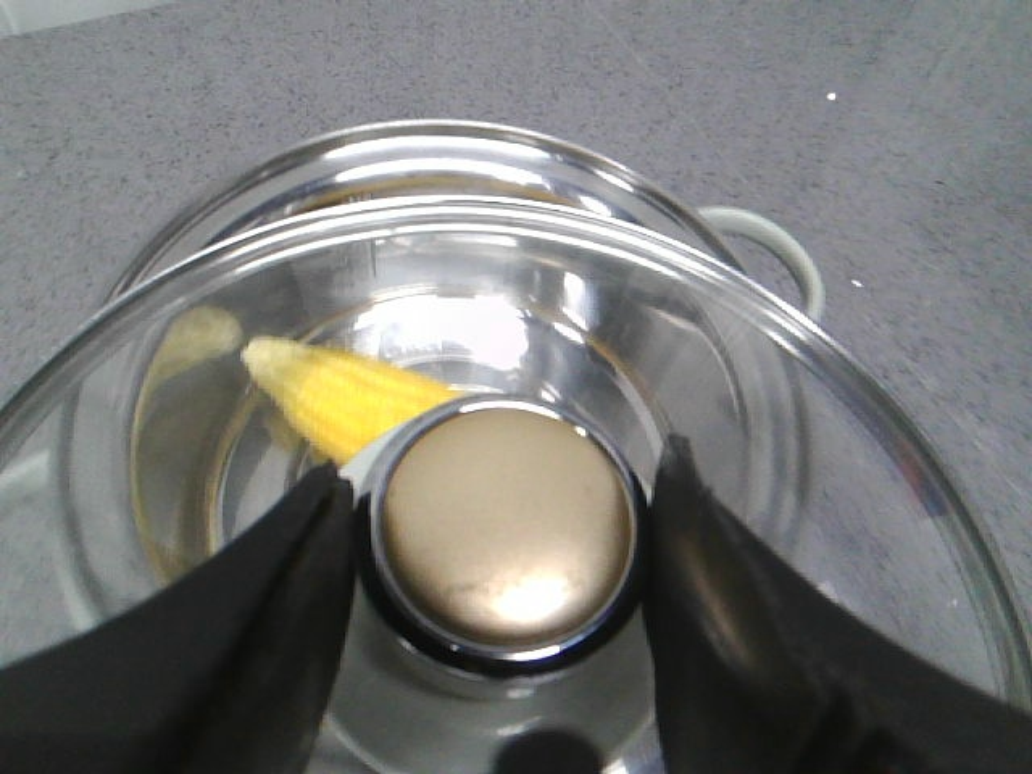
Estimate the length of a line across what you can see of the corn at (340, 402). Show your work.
Actual span ≈ 3.9 cm
Edges: (324, 452), (356, 355)
Apparent span = √((356 − 324)² + (452 − 355)²) = 102 px
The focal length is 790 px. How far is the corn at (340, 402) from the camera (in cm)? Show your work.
Depth = focal length × actual span / apparent span = 790 × 3.9 / 102 = 30.2 cm
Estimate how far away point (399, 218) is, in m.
0.21
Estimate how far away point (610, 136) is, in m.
0.53
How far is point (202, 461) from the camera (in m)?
0.29
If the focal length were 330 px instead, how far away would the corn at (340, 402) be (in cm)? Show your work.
Depth = focal length × actual span / apparent span = 330 × 3.9 / 102 = 12.6 cm
